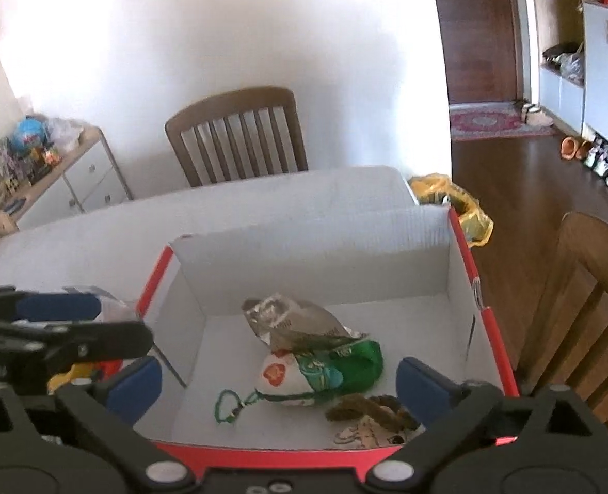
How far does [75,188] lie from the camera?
1.146 metres

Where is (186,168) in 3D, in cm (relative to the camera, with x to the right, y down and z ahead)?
(-41.5, -28.3, 130.1)

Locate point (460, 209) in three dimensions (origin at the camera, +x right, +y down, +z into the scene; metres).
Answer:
(0.560, -0.138, 1.292)

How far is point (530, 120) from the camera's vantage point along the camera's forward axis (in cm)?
231.9

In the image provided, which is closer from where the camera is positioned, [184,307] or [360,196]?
[184,307]

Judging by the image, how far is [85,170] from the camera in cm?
121.4

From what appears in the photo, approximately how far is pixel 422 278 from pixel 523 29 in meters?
2.907

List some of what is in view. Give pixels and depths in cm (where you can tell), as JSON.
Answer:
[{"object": "green cord", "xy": [219, 407]}, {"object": "crumpled silver foil packet", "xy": [290, 322], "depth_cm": 31.2}]

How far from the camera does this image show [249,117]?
1.255m

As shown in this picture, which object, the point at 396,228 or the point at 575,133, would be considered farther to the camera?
the point at 575,133

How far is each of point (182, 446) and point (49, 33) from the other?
1.553 m

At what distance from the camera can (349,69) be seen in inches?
46.70

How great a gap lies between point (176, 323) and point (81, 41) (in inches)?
51.69

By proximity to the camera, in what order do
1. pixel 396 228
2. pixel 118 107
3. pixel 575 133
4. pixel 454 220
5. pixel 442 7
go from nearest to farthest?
pixel 454 220 < pixel 396 228 < pixel 118 107 < pixel 575 133 < pixel 442 7

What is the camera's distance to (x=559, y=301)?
49.3cm

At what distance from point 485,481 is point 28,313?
0.253 meters

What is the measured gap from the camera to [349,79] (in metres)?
1.205

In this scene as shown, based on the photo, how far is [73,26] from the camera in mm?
1051
